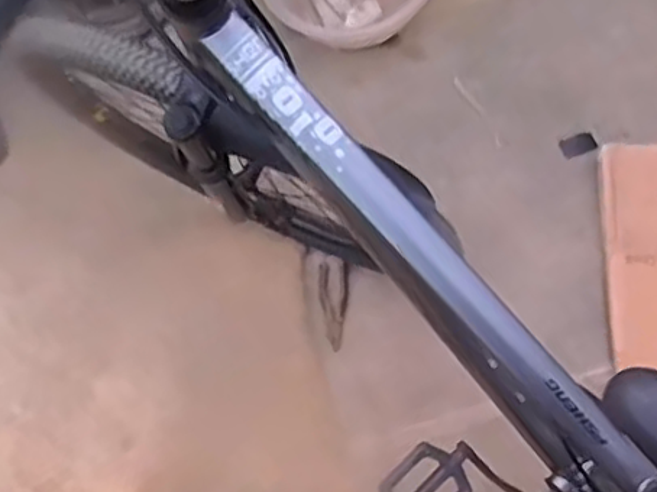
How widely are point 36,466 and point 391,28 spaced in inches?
38.48

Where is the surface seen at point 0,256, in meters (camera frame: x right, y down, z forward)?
(-0.551, 0.026, 1.543)

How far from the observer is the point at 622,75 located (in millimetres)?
1541

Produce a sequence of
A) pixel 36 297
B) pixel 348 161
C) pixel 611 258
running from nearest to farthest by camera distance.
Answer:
pixel 348 161, pixel 611 258, pixel 36 297

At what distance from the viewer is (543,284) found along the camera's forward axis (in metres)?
1.339

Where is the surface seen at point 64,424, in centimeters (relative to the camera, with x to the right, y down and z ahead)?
(-42.2, 29.5, 141.4)

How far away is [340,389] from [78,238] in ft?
1.761

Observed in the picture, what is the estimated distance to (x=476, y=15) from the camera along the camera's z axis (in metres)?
1.671

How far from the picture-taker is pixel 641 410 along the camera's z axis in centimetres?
46.8

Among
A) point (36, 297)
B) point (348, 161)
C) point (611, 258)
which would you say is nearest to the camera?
point (348, 161)

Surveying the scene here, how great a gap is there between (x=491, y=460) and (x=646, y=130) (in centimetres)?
68.5

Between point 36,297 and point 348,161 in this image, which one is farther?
point 36,297

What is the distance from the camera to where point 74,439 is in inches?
55.09

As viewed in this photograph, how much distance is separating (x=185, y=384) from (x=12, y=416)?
0.901 ft

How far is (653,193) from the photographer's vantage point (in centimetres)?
136.1

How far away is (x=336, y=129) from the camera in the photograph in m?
0.674

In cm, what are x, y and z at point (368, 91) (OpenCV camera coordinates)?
(7.8, -27.7, 154.5)

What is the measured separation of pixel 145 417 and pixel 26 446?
18.6cm

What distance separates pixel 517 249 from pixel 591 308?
6.28 inches

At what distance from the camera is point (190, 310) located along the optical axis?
1.490 metres

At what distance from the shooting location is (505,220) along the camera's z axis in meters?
1.406
